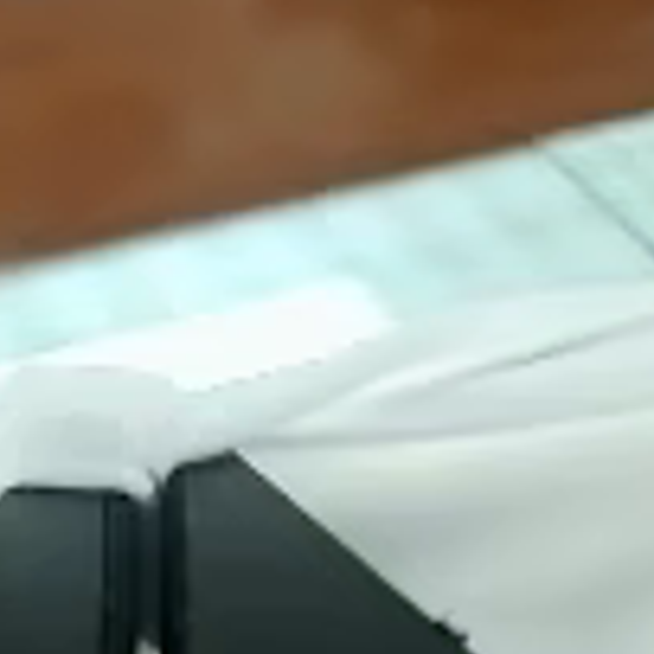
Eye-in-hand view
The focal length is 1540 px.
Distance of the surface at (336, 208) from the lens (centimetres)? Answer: about 110.4 cm
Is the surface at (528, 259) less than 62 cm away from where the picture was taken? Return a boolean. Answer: false
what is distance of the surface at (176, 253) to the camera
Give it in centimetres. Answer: about 102.5 cm
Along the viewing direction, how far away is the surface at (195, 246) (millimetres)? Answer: about 1035 mm
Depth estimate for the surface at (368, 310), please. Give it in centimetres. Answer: about 103.0 cm
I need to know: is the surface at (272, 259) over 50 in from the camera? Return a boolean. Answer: false
